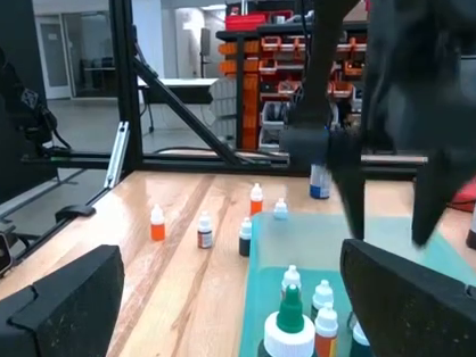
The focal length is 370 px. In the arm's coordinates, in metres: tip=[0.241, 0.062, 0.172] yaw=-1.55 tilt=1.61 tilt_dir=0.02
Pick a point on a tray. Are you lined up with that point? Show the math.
Tray: pixel (260, 306)
Where the gripper would land, going straight down: below the image
Offset right in the image ~ 0.045 m
Offset up in the image ~ 0.212 m
Image right, in the arm's axes = (cos(yaw), sin(yaw)) = (cos(-1.55), sin(-1.55)) = (0.021, -1.000)
Image up, in the arm's axes = (-sin(yaw), cos(yaw)) = (1.000, 0.021)
Move = offset right * image right + offset up * image up = 0.045 * (0.021, -1.000) + 0.212 * (1.000, 0.021) = (0.213, -0.041) m
Target = tip + move = (0.241, 0.062) + (0.213, -0.041) = (0.454, 0.021) m
Length of the move = sqrt(0.213**2 + (-0.041)**2) = 0.217 m
Lined up (within 0.02 m)? 0.217 >= 0.02, so no
